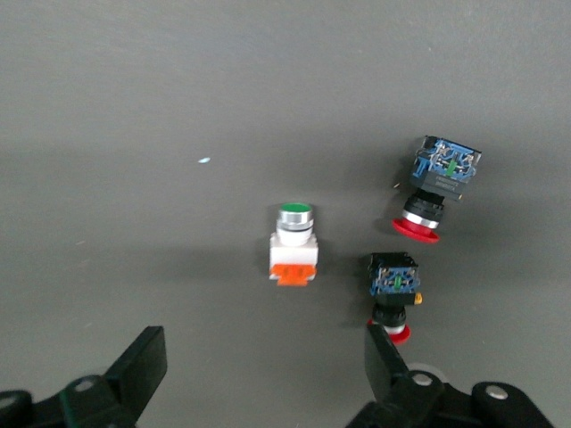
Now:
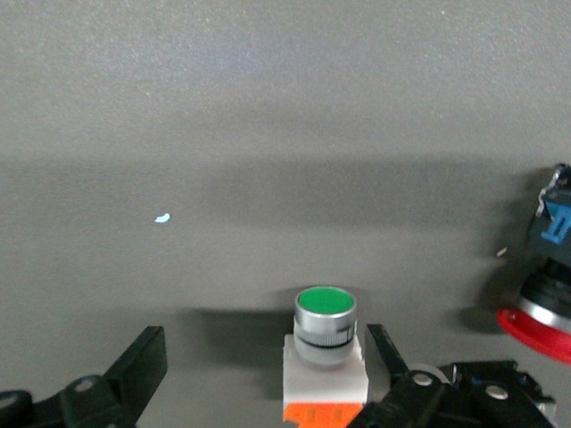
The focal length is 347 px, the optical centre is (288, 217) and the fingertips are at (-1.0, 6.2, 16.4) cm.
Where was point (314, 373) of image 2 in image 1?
[288, 247]
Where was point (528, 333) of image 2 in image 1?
[408, 229]
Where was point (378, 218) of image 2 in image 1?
[326, 164]
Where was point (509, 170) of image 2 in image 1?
[398, 139]
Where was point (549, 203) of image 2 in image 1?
[418, 157]
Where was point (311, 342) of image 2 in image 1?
[287, 228]
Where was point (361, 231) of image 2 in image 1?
[317, 171]
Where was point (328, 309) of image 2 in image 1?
[297, 210]
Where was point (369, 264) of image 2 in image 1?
[321, 190]
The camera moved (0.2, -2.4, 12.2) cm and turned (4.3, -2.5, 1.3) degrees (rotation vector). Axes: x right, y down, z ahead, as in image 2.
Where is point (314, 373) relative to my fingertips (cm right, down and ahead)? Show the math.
Match in image 1: (288, 247)
Lens distortion: small
Without the rotation = (288, 247) rotated by (-4.3, 2.5, -1.3) degrees = (304, 273)
Shift in y = 273 - 373 = -100 px
Pixels from centre = 273 - 217 = 56 px
Depth = (focal length · move down - pixels from centre · move ahead) / shift = (347 · (-2.4) - 56 · 12.2) / (-100) = (-832.8 - 683.2) / (-100) = -1516 / (-100) = 15.2 cm
Right of the camera = (x - centre x) · depth / focal length = (314 - 288) · 15.2 / 347 = 1.1 cm
Down from the camera = (y - centre y) · depth / focal length = (373 - 217) · 15.2 / 347 = 6.8 cm
From the fingertips = (right, down, depth) - fingertips = (1.1, 6.8, 15.2) - (-1.0, 6.2, 16.4) = (2.1, 0.6, -1.2) cm
Between the fingers? maybe
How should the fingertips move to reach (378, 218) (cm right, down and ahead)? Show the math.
Match in image 1: (326, 164)
Lens distortion: small
Without the rotation = (326, 164) rotated by (-4.3, 2.5, -1.3) degrees = (340, 189)
Shift in x = 340 - 378 = -38 px
Pixels from centre = 340 - 288 = 52 px
Depth = (focal length · move right - pixels from centre · move ahead) / shift = (347 · 0.2 - 52 · 12.2) / (-38) = (69.4 - 634.4) / (-38) = -565 / (-38) = 14.9 cm
Right of the camera = (x - centre x) · depth / focal length = (378 - 288) · 14.9 / 347 = 3.9 cm
Down from the camera = (y - centre y) · depth / focal length = (218 - 217) · 14.9 / 347 = 0.0 cm
From the fingertips = (right, down, depth) - fingertips = (3.9, 0.0, 14.9) - (-1.0, 6.2, 16.4) = (4.9, -6.2, -1.5) cm
Between the fingers? no
